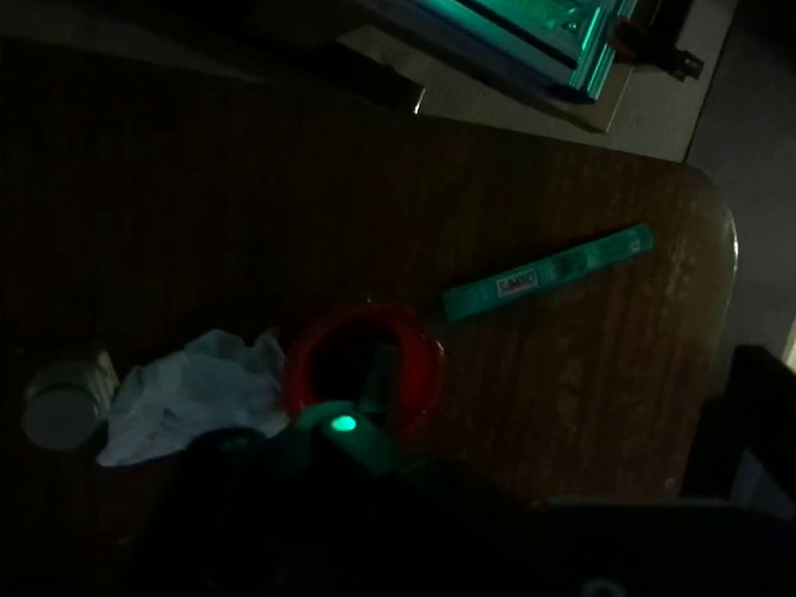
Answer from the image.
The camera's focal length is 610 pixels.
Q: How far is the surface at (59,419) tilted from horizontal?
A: Roughly 8°.
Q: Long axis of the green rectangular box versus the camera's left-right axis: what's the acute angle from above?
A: Roughly 13°.
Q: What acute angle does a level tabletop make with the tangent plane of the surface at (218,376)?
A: Roughly 7°.
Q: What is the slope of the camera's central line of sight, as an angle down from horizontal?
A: Roughly 65°.
